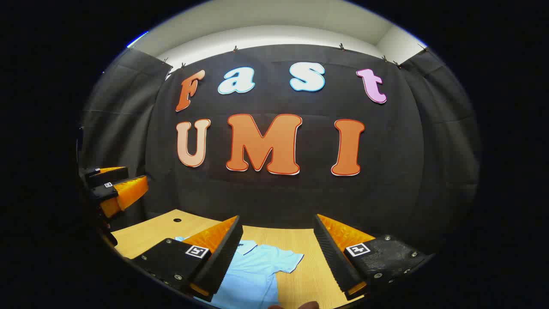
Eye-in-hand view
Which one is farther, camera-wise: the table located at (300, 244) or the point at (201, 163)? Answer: the point at (201, 163)
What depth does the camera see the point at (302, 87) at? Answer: 61.0 centimetres
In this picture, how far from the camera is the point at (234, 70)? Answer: 62.7 centimetres
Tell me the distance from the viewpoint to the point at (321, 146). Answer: 60.7 centimetres
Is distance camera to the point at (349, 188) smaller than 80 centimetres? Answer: yes
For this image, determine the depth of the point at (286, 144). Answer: 61.3 centimetres
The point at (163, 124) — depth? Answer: 58.6 centimetres
